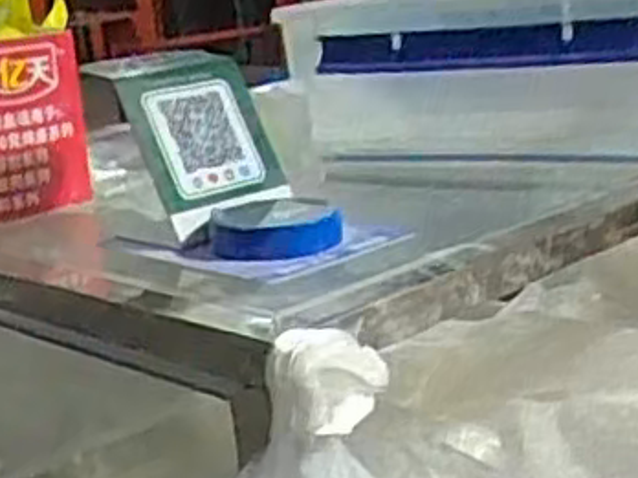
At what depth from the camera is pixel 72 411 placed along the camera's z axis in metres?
1.260

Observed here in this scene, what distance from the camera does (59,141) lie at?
82.6 centimetres

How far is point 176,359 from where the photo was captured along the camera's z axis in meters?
0.544

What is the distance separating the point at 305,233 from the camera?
0.626 metres

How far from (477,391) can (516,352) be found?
6.4cm

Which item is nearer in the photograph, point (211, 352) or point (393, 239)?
point (211, 352)

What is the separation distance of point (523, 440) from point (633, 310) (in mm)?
250

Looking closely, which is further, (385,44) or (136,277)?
(385,44)

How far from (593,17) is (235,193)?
0.253 metres

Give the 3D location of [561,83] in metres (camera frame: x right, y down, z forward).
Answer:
(0.193, -0.124, 0.908)

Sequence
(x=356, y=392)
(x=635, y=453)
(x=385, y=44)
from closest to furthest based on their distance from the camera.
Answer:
(x=356, y=392)
(x=385, y=44)
(x=635, y=453)

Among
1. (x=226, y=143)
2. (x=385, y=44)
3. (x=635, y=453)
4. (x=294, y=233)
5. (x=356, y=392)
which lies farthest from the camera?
(x=635, y=453)

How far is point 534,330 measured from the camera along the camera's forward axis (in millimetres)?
1238

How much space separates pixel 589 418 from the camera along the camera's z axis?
116.6 cm

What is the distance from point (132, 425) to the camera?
1271mm

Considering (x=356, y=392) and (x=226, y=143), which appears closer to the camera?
(x=356, y=392)

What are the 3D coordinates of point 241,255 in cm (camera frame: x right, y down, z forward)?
(-4.4, 0.9, 62.6)

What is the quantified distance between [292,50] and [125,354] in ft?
1.181

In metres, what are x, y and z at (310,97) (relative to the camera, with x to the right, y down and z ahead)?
(-0.006, -0.101, 0.802)

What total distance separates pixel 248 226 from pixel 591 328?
0.704 metres

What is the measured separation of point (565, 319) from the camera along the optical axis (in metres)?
1.247

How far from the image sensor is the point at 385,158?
0.854 metres

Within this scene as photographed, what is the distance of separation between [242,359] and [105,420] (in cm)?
79.9
